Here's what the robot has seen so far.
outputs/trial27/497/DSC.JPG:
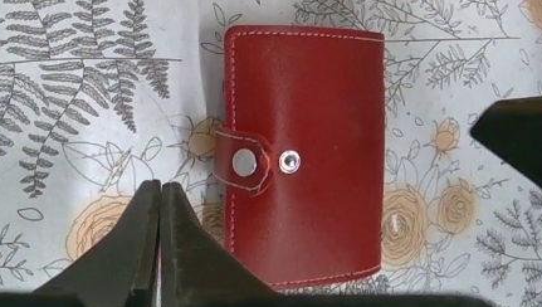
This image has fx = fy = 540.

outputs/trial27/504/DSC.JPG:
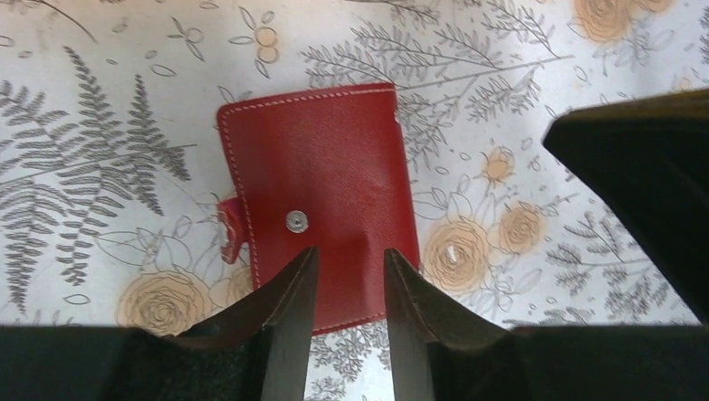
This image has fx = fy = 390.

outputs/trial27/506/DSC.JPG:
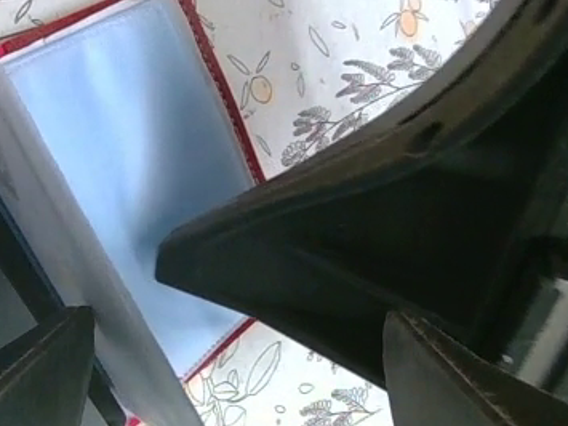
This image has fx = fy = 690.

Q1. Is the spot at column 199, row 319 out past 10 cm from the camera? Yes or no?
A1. Yes

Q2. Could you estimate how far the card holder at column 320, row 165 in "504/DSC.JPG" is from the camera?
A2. Maybe 16.7 cm.

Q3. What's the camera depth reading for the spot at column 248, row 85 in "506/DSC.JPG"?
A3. It's 22.6 cm away.

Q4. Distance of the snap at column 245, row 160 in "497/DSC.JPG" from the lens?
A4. Estimated at 20.8 cm.

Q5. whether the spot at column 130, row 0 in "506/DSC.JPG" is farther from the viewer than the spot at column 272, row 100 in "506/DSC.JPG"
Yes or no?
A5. No

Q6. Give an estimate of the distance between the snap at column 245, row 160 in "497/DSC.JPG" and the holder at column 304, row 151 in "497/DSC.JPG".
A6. Estimated: 2.6 cm.

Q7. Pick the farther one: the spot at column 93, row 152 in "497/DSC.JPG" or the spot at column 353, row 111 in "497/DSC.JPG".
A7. That would be the spot at column 353, row 111 in "497/DSC.JPG".

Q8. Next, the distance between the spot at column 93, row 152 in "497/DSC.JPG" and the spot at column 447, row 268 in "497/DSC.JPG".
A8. It's about 20.2 cm.

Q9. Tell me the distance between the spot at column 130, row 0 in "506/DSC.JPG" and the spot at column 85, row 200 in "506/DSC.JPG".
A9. Straight line: 6.1 cm.

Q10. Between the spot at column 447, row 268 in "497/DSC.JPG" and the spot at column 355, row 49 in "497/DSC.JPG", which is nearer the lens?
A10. The spot at column 355, row 49 in "497/DSC.JPG", by the look of it.

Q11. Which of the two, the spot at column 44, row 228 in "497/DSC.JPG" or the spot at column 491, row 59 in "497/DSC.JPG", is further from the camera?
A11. That would be the spot at column 491, row 59 in "497/DSC.JPG".

